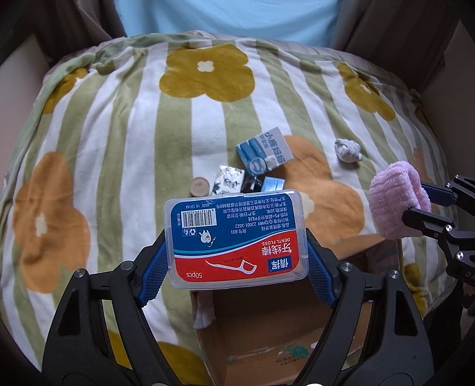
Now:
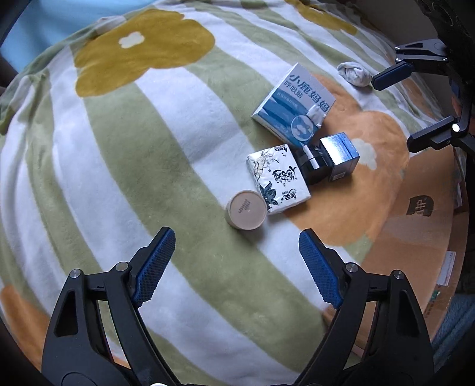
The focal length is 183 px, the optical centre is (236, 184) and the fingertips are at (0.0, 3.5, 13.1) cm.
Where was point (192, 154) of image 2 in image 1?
[195, 151]
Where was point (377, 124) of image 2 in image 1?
[336, 194]
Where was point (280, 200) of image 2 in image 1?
[219, 193]
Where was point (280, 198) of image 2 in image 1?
[219, 192]
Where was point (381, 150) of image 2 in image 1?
[322, 210]
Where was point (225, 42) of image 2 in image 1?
[258, 95]
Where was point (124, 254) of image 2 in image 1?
[138, 174]
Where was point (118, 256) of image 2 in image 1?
[135, 174]
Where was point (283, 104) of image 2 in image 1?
[252, 148]
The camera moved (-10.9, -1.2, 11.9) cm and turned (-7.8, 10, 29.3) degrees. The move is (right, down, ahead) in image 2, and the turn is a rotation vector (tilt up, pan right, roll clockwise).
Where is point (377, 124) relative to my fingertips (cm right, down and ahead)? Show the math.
Match in image 1: (336, 194)
Lens distortion: too large to triangulate
Depth by eye ≈ 20.6 cm
Right of the camera ≈ 21.4 cm
Down from the camera ≈ -9.2 cm
From the fingertips = (right, down, depth) - fingertips = (21.4, -9.2, 20.6) - (0.0, 3.5, 13.1) = (21.4, -12.7, 7.5) cm
Between the fingers? no
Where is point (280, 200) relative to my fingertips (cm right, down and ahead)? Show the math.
Match in image 1: (219, 193)
Lens distortion: small
Corrected for the turn = (219, 193) rotated by (7.8, -10, -29.3) degrees = (188, 185)
Disparity in x = 188 - 280 = -92 px
Pixels from centre = 188 - 236 = -48 px
Depth = (focal length × move right - pixels from centre × move ahead) / disparity = (183 × (-10.9) - (-48) × 11.9) / (-92) = (-1994.7 - (-571.2)) / (-92) = -1423.5 / (-92) = 15.5 cm
Right of the camera = (x - centre x) × depth / focal length = (280 - 236) × 15.5 / 183 = 3.7 cm
Down from the camera = (y - centre y) × depth / focal length = (200 - 184) × 15.5 / 183 = 1.4 cm
From the fingertips = (right, down, depth) - fingertips = (3.7, 1.4, 15.5) - (0.0, 3.5, 13.1) = (3.7, -2.1, 2.4) cm
Between the fingers? no
